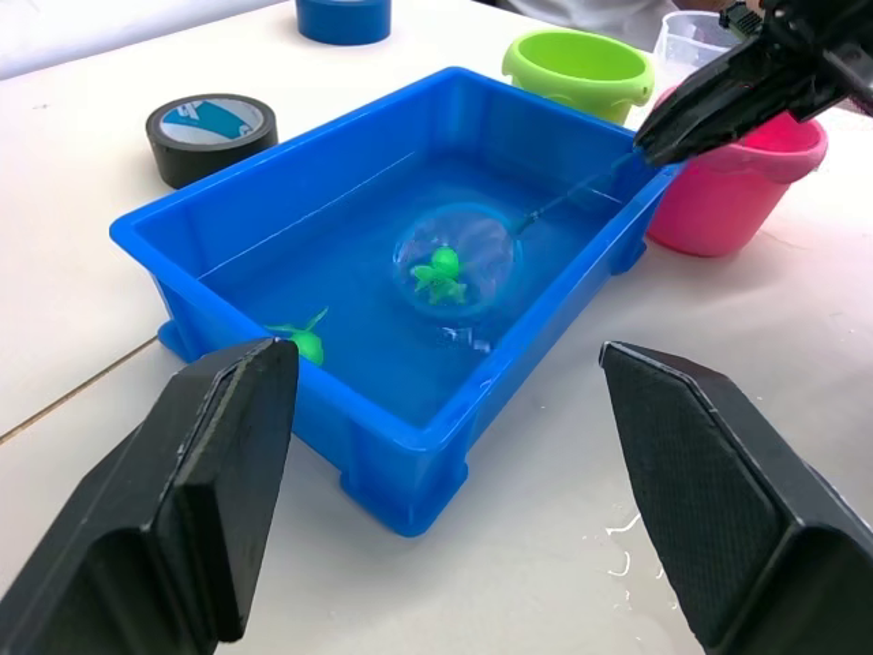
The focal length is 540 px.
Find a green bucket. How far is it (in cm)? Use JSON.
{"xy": [598, 67], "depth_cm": 42.5}
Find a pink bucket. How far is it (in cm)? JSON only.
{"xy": [738, 173], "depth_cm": 27.9}
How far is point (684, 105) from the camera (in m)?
0.231
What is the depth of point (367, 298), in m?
0.285
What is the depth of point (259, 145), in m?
0.338
